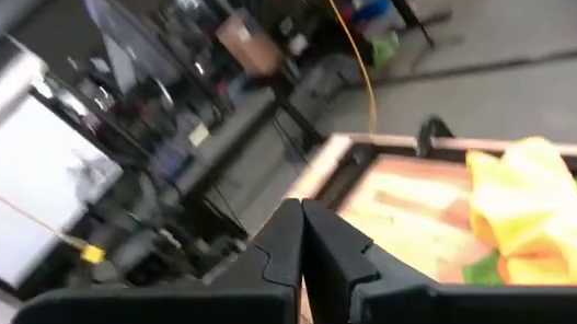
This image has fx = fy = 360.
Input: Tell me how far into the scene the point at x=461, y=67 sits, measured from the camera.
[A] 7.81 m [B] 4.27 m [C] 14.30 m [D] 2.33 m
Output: [D] 2.33 m
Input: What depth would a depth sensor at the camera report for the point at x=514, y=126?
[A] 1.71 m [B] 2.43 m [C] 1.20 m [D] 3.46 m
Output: [A] 1.71 m
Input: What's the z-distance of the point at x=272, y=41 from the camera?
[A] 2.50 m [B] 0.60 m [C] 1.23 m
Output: [A] 2.50 m
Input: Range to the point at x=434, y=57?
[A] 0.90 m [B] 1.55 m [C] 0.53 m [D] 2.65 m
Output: [D] 2.65 m
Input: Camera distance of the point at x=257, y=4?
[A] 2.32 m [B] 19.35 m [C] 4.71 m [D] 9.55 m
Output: [A] 2.32 m
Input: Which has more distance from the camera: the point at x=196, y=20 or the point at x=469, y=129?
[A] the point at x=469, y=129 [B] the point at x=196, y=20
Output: [B] the point at x=196, y=20
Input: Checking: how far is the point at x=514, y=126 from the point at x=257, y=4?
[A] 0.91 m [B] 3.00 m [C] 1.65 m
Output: [C] 1.65 m
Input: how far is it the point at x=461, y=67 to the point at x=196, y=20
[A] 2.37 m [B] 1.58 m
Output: [A] 2.37 m
